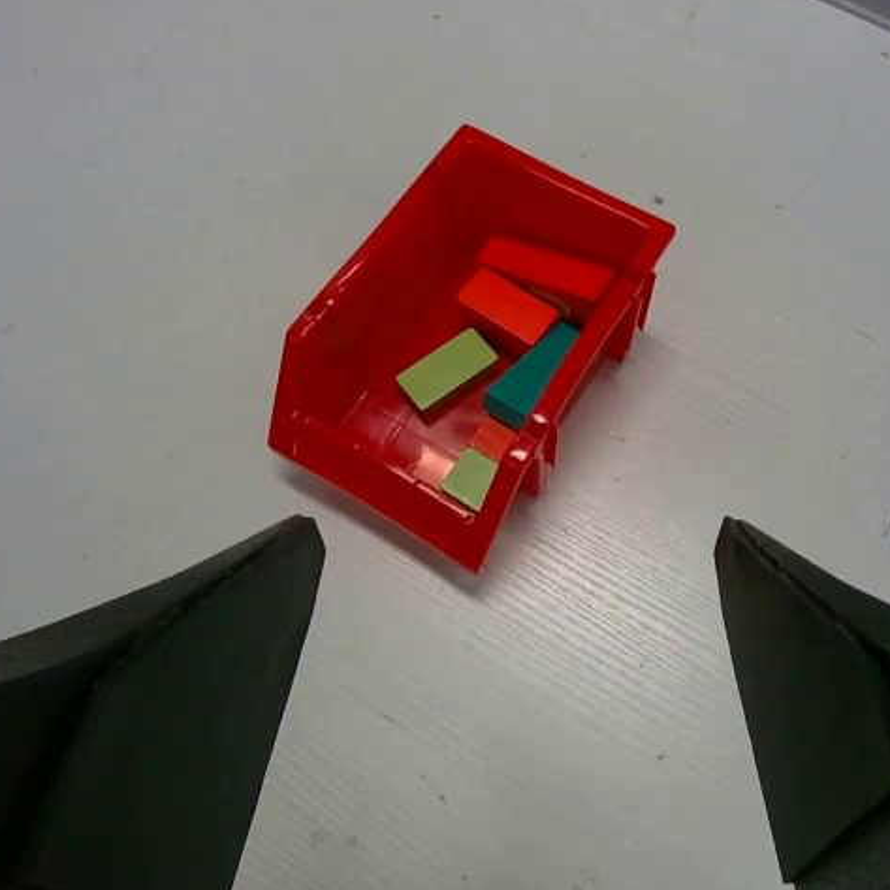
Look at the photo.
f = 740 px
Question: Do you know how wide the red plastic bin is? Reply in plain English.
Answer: The estimated width of the red plastic bin is 12 cm.

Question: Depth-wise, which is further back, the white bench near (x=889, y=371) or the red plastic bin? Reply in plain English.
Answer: Of the white bench and the red plastic bin, the camera is farther from the white bench.

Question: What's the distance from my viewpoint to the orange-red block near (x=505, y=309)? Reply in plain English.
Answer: From where the picture was taken, the orange-red block near (x=505, y=309) is about 38 cm away.

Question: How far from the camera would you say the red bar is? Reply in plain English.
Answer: The distance from the camera to the red bar is 38 cm.

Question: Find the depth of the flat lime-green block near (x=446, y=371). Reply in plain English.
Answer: Measured from the camera, the flat lime-green block near (x=446, y=371) is 38 cm away.

